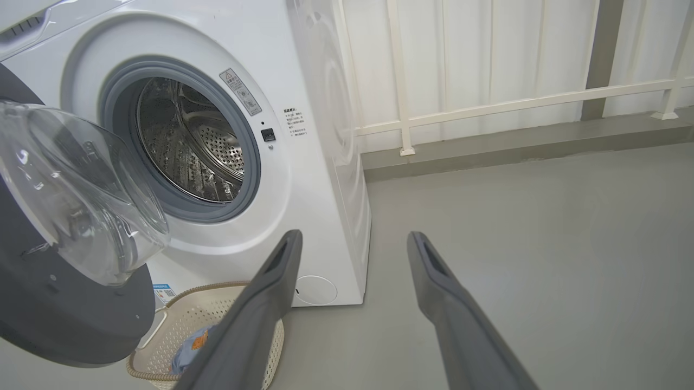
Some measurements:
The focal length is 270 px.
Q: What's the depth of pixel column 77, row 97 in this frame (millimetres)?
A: ~471 millimetres
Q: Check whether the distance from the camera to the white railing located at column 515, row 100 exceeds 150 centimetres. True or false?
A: false
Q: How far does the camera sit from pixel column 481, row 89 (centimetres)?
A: ~112.1 centimetres
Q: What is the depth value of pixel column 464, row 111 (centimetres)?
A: ~114.6 centimetres
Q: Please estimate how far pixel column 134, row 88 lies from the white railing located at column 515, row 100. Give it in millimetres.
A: ~1283 millimetres
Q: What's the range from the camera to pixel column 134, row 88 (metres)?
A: ~0.478 metres
